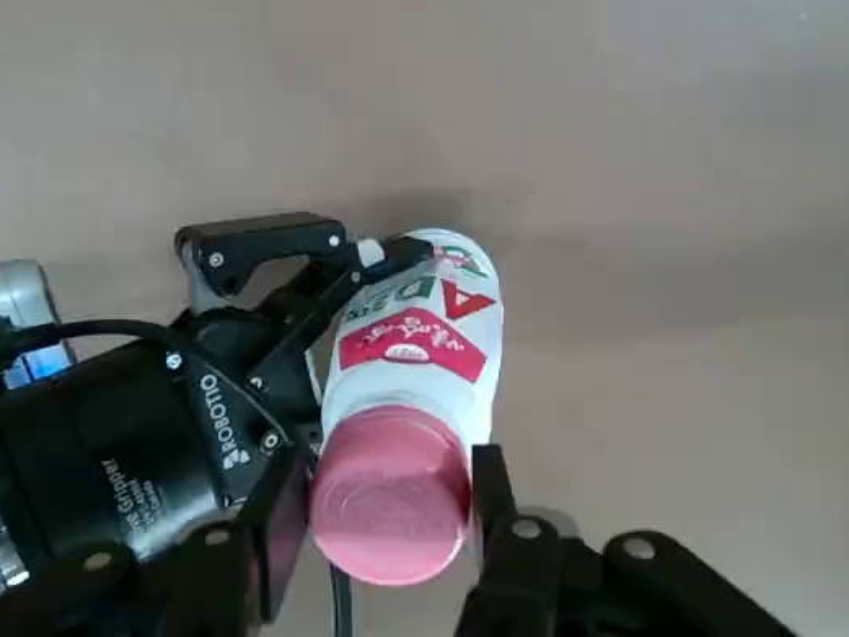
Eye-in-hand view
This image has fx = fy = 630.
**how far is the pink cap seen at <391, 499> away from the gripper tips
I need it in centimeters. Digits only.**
0.9

